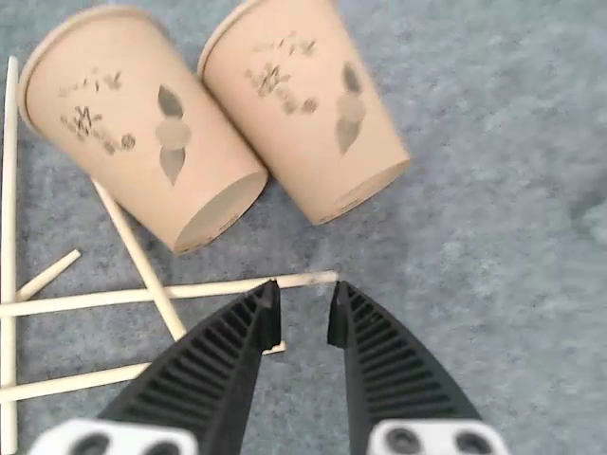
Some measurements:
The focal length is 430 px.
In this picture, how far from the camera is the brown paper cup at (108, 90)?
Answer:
Around 0.165 m.
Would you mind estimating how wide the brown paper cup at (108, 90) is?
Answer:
Probably around 0.061 m.
